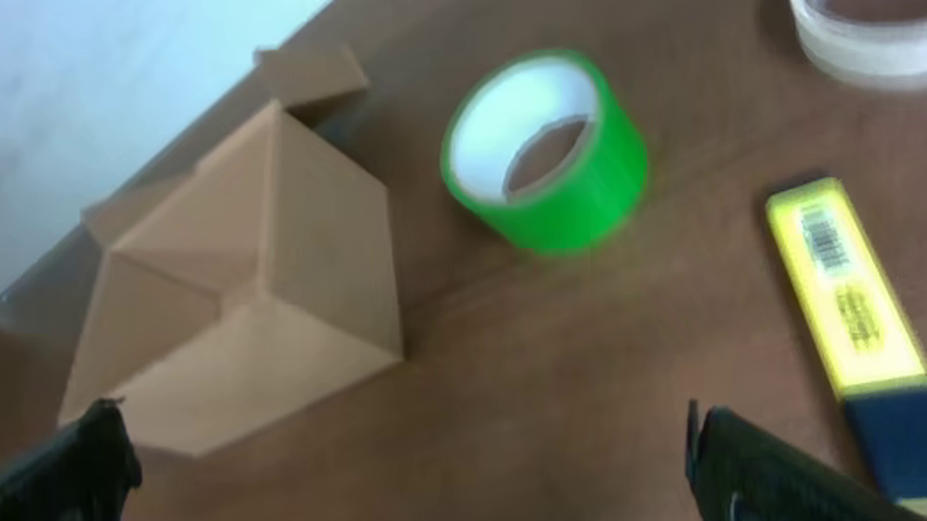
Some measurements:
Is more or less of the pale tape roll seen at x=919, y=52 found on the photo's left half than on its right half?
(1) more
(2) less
(2)
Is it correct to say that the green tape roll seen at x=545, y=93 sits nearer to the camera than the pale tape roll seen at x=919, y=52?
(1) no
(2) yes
(1)
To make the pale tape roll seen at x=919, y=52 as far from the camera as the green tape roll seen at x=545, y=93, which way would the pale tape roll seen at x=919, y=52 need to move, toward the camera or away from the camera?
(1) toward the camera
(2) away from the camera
(2)
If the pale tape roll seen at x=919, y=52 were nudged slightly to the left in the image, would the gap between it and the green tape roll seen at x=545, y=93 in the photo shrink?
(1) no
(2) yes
(2)
